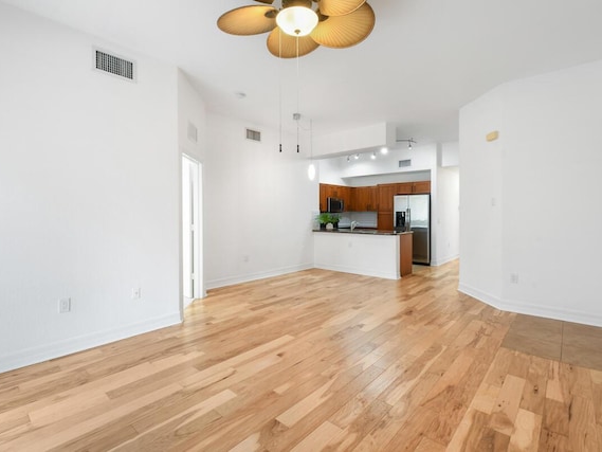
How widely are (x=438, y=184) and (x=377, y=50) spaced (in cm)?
486

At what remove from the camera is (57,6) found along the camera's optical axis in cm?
253

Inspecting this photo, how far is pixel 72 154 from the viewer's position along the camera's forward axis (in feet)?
9.26

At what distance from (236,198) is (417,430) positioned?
14.8ft

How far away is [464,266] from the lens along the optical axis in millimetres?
4745

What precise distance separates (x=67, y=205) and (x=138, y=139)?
0.94 metres

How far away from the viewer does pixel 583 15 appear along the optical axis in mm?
2540

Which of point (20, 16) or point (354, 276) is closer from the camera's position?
point (20, 16)

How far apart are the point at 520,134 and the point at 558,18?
143 centimetres

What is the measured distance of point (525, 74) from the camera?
143 inches

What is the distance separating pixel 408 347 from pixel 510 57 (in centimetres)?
322

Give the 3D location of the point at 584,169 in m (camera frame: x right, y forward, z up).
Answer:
(3.18, 3.38, 0.63)

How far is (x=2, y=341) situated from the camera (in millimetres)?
2493

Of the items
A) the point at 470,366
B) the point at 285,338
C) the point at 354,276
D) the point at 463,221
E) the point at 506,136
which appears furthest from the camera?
the point at 354,276

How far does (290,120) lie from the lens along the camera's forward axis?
18.2ft

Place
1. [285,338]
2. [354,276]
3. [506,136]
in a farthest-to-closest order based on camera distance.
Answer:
[354,276] > [506,136] > [285,338]

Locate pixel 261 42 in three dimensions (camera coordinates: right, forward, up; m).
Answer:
(-0.39, 3.02, 1.80)

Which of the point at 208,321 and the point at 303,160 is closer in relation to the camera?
the point at 208,321

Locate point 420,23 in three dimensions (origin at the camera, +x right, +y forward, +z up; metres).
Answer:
(1.06, 2.69, 1.79)

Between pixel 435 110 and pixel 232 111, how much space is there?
3.31 m

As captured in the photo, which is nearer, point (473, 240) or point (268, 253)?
point (473, 240)

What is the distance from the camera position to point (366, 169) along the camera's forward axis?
28.1ft

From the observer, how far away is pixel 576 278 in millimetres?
3459
